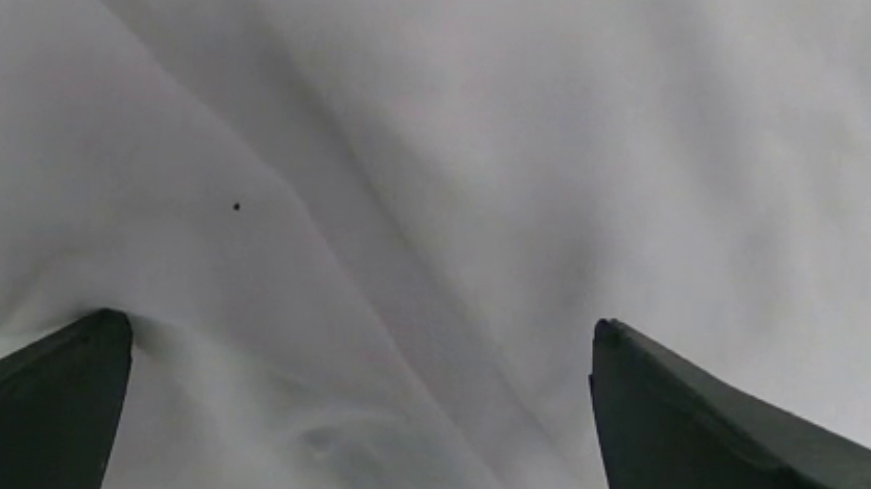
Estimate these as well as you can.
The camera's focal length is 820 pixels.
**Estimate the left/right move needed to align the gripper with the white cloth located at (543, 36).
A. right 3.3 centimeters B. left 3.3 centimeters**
A. right 3.3 centimeters

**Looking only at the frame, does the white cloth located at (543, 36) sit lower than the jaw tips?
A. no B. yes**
A. no

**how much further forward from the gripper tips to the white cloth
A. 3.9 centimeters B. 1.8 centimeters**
A. 3.9 centimeters

